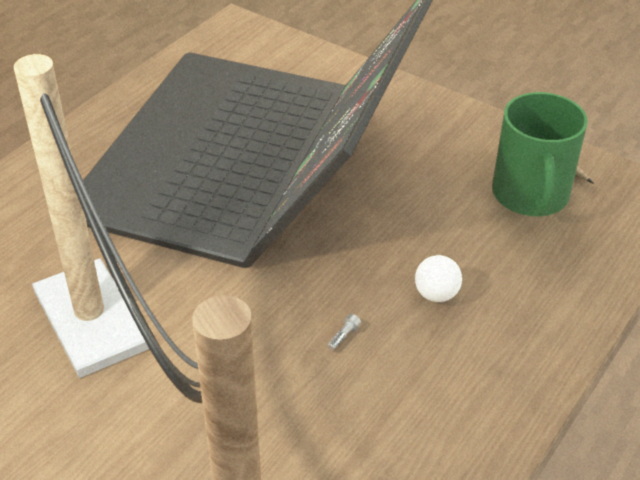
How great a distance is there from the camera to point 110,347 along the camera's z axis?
87.5cm

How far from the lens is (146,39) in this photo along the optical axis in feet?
7.938

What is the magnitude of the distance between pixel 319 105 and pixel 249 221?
0.205m

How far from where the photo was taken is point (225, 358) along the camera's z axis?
512mm

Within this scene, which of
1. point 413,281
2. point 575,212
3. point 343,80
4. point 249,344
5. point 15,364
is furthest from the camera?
point 343,80

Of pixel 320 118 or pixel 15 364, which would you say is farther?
pixel 320 118

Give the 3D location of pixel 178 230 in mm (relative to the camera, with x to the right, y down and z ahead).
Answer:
(-139, -9, 986)

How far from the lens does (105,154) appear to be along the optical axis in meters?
1.070

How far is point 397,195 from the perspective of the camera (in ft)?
3.424

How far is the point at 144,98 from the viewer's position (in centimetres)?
116.3

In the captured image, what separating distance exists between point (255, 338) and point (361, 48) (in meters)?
1.599

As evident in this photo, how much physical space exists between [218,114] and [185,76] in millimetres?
87

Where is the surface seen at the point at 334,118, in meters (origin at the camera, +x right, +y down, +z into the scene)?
(0.015, -0.125, 1.037)

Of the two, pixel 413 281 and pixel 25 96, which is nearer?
pixel 25 96

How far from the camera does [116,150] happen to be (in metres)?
1.075

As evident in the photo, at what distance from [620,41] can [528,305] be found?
65.92 inches

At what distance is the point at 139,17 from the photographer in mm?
2490
